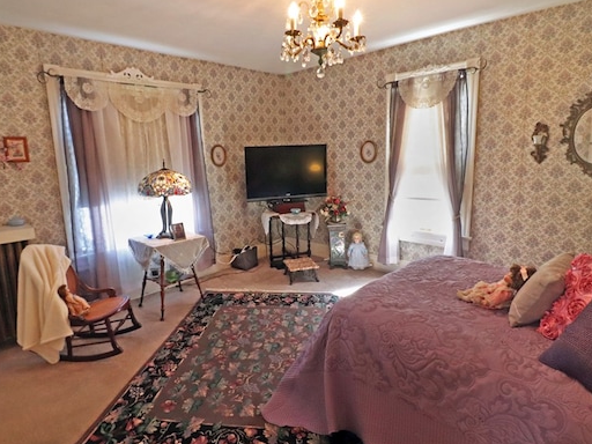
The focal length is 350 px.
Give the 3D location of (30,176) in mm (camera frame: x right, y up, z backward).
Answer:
(-2393, 413, -2945)

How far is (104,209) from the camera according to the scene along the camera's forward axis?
11.1 ft

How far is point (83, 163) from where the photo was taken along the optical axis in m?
3.19

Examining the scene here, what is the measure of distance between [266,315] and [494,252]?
2397 millimetres

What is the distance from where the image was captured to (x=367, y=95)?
4260mm

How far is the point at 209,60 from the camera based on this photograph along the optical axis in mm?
4118

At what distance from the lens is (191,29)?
3.10 m

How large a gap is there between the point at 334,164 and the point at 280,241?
143 cm

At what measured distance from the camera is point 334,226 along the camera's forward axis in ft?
14.8

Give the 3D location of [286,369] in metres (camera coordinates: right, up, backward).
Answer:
(-0.08, -1.05, -2.48)

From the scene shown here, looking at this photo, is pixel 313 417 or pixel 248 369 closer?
pixel 313 417

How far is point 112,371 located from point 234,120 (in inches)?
128

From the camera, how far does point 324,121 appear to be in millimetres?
4726

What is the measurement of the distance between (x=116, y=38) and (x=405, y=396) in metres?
3.73

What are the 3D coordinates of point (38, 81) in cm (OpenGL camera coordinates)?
(-230, 126, -291)

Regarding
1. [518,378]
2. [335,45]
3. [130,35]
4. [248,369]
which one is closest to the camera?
[518,378]

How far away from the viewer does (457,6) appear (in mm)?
2947

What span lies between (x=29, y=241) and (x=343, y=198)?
3.52m

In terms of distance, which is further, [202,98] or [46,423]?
[202,98]

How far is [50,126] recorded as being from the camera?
3010mm

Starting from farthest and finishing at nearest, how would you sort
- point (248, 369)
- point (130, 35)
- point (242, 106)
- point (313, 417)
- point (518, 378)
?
point (242, 106) → point (130, 35) → point (248, 369) → point (313, 417) → point (518, 378)

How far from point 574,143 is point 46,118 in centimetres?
465

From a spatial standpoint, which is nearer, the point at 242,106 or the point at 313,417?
the point at 313,417
